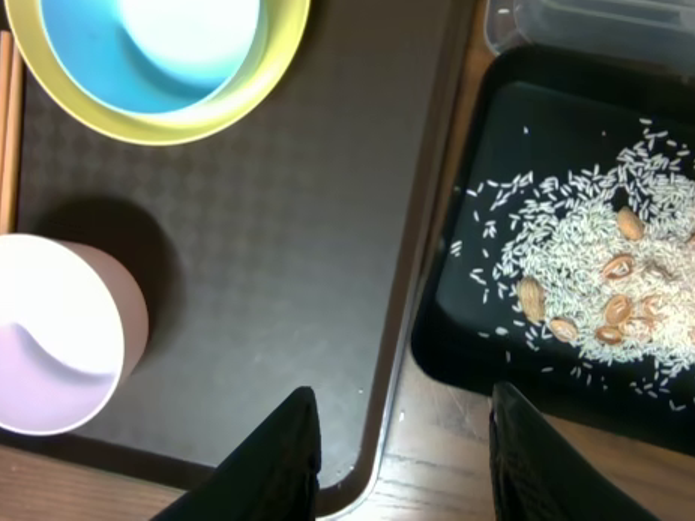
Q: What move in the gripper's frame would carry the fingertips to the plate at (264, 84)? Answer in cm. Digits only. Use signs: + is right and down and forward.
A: (-7.9, -3.9, 23.3)
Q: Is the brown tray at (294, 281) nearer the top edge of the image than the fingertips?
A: Yes.
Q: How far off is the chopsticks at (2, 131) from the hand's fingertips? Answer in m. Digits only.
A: 0.351
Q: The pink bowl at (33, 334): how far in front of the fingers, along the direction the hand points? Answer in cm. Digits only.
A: 20.0
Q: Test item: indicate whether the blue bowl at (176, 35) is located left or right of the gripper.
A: left
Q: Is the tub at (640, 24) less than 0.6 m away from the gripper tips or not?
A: Yes.
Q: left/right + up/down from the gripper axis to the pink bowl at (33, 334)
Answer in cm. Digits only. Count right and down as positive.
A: (-24.7, 11.8)
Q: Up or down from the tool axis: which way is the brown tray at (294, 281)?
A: down
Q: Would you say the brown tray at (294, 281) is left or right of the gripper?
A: left
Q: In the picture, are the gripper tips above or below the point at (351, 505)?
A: Above.
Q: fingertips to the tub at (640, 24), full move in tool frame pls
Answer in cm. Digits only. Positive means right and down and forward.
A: (13.4, -7.3, 22.3)
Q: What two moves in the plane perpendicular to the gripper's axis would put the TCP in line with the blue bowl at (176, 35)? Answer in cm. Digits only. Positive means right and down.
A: (-13.5, -6.7)
